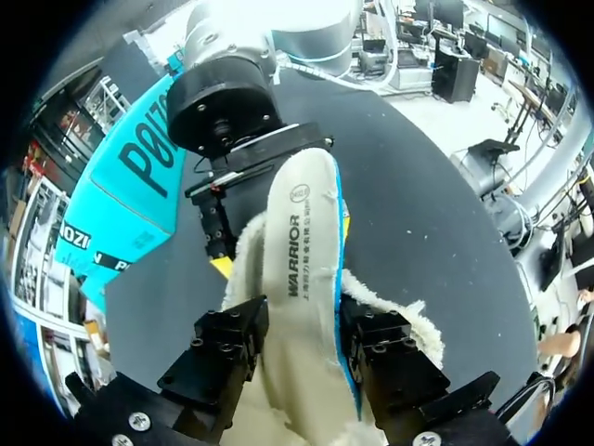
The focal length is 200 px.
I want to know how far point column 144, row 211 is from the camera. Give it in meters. 0.186 metres
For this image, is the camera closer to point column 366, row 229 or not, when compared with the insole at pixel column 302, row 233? nope
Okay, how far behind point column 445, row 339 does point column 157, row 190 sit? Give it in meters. 0.102 metres
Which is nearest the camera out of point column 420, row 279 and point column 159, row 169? point column 420, row 279
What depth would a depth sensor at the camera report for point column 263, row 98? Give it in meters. 0.103 metres
